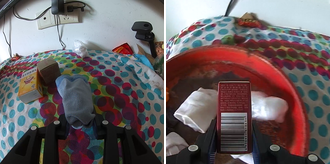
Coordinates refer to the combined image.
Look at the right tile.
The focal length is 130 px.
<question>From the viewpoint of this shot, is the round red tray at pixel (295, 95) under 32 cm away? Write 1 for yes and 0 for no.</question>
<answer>1</answer>
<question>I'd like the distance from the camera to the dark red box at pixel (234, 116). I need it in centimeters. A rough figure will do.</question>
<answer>10 cm</answer>
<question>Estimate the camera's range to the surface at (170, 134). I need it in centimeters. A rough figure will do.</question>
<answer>17 cm</answer>
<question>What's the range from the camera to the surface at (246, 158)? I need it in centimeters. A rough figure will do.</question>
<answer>15 cm</answer>
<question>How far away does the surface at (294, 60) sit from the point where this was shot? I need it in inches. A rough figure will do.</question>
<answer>11 in</answer>
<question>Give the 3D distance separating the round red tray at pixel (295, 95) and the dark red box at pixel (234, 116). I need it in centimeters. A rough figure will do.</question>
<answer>13 cm</answer>
